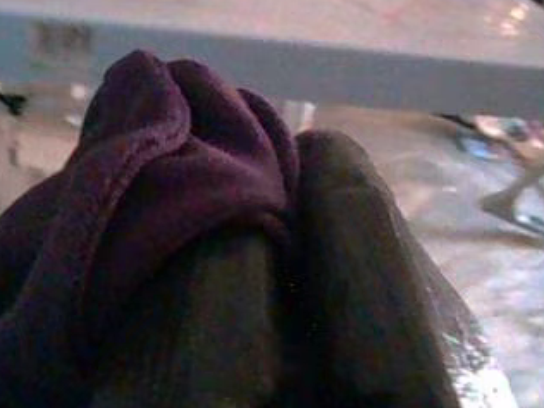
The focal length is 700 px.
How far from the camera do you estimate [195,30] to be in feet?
1.179

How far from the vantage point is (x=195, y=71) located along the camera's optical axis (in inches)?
3.37

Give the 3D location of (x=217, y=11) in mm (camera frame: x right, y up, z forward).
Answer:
(-30, 107, 380)

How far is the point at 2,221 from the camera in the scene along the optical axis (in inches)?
3.49

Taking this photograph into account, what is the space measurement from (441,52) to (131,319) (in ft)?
1.222

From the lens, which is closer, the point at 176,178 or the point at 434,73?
the point at 176,178

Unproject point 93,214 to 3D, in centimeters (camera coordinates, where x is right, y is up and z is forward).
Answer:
(-1.7, -0.1, 6.6)

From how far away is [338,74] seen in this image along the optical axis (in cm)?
39.0

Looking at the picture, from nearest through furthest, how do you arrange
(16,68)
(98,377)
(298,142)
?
(98,377)
(298,142)
(16,68)

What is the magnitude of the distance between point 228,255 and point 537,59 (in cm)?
40.5

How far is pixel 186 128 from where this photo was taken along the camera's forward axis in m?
0.078

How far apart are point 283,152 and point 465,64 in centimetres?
35.2

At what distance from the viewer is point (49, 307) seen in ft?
0.209

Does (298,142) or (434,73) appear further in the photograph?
(434,73)

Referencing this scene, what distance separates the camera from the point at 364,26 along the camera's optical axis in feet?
1.340

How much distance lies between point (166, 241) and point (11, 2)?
327 millimetres

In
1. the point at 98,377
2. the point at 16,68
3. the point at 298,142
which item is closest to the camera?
the point at 98,377

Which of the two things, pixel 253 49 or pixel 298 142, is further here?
pixel 253 49

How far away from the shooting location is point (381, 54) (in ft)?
1.280

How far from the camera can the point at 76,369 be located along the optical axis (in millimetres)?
63

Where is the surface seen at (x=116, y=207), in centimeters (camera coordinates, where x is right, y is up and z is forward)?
(-1.5, 0.0, 6.7)
